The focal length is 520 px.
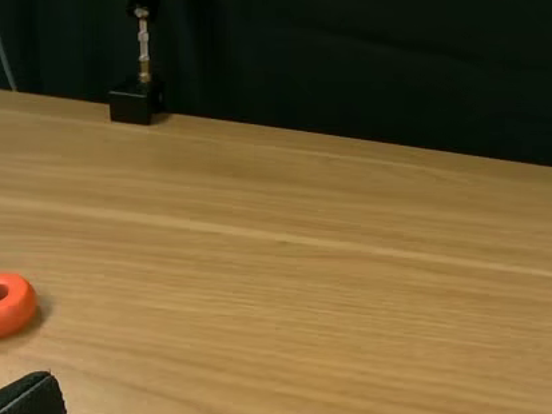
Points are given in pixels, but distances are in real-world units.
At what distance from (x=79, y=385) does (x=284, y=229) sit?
8.00 inches

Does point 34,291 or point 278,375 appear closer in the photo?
point 278,375

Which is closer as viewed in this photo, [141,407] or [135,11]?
[141,407]

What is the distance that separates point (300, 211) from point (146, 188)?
0.454 feet

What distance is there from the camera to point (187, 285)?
36.2 centimetres

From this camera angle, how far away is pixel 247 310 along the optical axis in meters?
0.344

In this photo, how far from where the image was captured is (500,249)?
0.435m

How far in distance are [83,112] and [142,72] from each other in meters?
0.081

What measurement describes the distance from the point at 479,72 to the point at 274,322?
473mm

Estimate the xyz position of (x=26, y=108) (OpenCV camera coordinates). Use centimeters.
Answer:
(-28.2, -11.1, 60.5)

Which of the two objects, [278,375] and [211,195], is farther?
[211,195]

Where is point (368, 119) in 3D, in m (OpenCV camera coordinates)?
(0.126, -0.119, 0.702)

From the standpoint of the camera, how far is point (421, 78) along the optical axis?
66.2 cm

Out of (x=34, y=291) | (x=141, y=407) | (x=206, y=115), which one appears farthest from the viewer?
(x=206, y=115)

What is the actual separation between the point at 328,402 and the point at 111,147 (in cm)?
36.2

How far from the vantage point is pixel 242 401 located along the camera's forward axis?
0.281 m

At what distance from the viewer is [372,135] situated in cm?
71.2

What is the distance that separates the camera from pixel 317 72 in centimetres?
68.6

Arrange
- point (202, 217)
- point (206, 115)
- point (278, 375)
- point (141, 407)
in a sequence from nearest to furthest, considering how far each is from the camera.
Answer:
point (141, 407)
point (278, 375)
point (202, 217)
point (206, 115)

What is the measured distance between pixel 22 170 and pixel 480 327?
0.409 meters

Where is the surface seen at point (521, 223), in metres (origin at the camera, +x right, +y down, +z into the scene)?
(0.233, 0.016, 0.476)

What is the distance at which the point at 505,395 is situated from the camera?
29.6cm

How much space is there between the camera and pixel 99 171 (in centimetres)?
49.1
